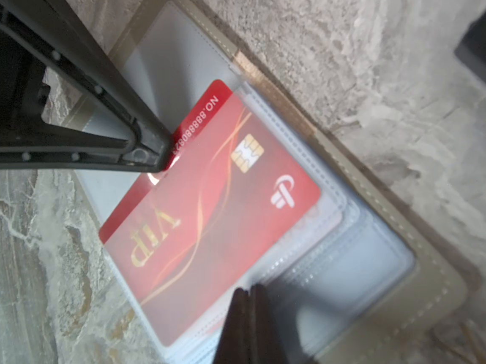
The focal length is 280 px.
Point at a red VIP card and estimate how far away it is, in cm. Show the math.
Location: (235, 192)
Opposite edges: (160, 179), (248, 269)
Size in pixels = √((248 - 160)² + (269 - 179)²) = 126 px
Physical size ≈ 4.6 cm
Distance from the camera = focal length × physical size / size in pixels = 280 × 4.6 / 126 = 10.2 cm
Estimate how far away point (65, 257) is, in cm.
15.6
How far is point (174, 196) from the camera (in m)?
0.108
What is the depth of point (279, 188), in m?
0.093
